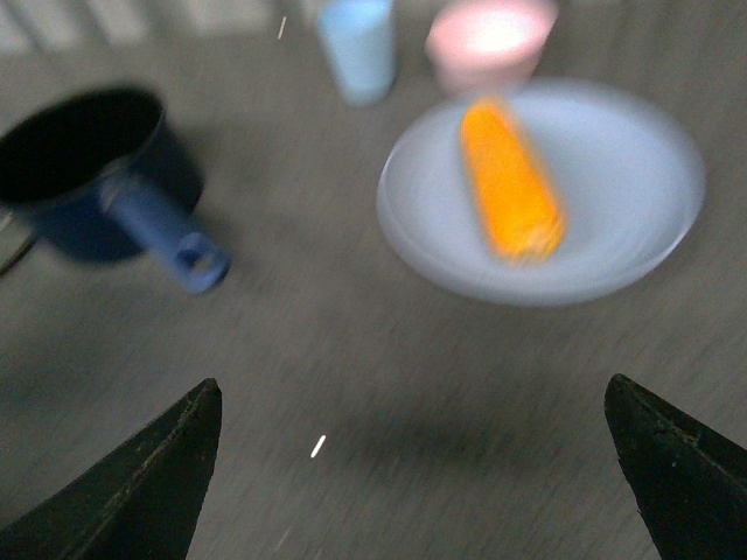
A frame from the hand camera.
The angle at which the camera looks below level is 51 deg.
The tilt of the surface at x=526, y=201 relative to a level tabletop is 8 deg.
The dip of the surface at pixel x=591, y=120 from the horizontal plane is 38 deg.
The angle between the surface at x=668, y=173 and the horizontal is 44 deg.
